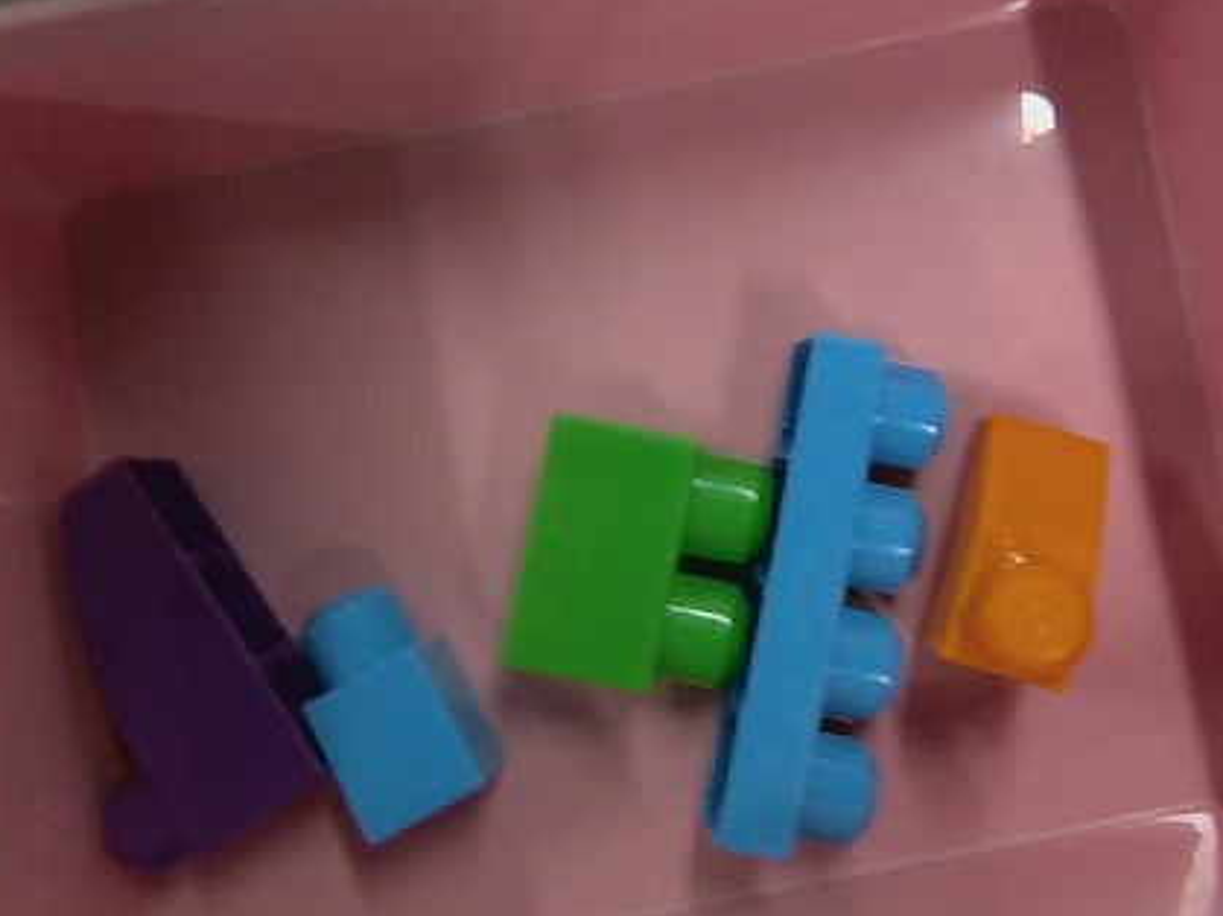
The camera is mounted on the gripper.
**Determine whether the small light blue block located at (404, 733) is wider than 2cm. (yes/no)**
Yes

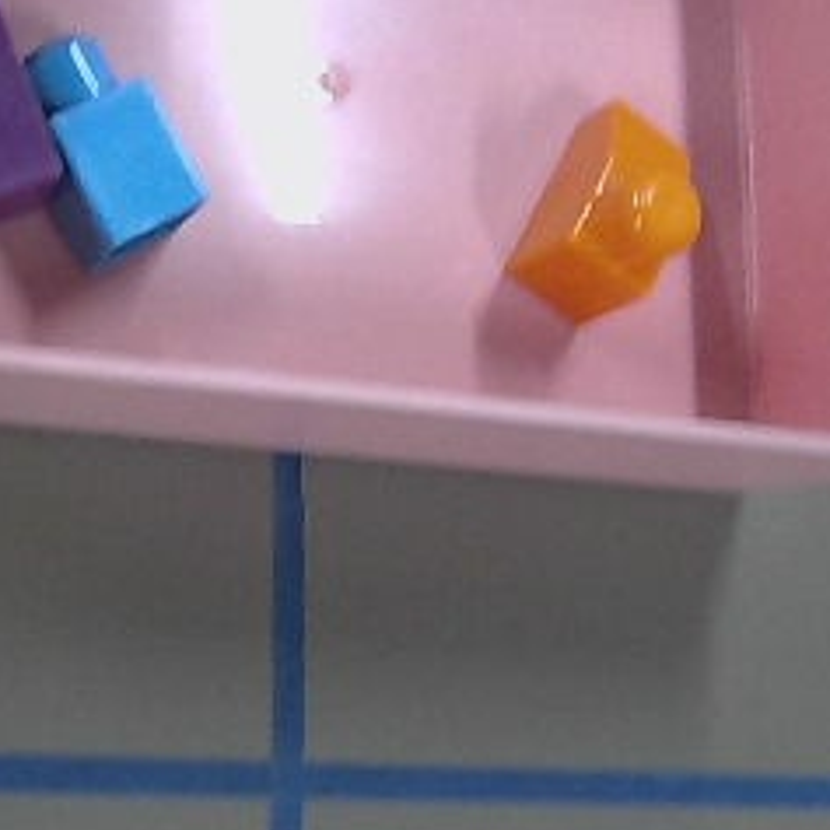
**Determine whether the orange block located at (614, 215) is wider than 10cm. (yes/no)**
No

